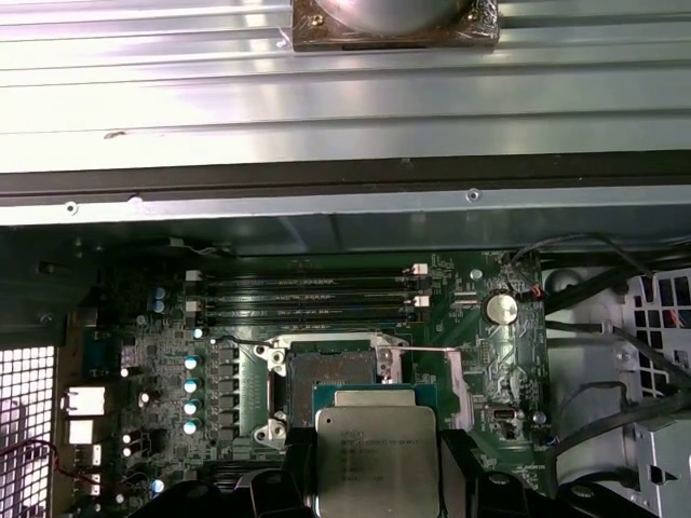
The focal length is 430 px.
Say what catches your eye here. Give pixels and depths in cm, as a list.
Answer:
- thin locking lever [423, 349]: 28.1 cm

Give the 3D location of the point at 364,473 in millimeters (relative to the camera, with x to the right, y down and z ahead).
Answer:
(6, 68, 139)

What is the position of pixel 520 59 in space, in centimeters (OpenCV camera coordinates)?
(13.4, -15.7, 32.3)

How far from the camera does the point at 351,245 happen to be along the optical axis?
26.6cm

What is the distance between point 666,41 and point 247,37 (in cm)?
32.1

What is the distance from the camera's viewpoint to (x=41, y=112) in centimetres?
33.3

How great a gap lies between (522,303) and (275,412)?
179mm

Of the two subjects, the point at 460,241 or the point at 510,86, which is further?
the point at 510,86

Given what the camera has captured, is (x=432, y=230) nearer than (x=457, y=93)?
Yes

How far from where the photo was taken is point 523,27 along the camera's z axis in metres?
0.326

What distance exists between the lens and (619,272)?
28.7 cm

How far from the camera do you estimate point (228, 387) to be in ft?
0.912

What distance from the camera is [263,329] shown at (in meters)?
0.287

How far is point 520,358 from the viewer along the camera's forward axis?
28.0cm

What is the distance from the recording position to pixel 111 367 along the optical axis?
28.5 cm

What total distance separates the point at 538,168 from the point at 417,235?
0.326 ft

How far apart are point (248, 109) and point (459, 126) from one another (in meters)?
0.160

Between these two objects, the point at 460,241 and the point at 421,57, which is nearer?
the point at 460,241
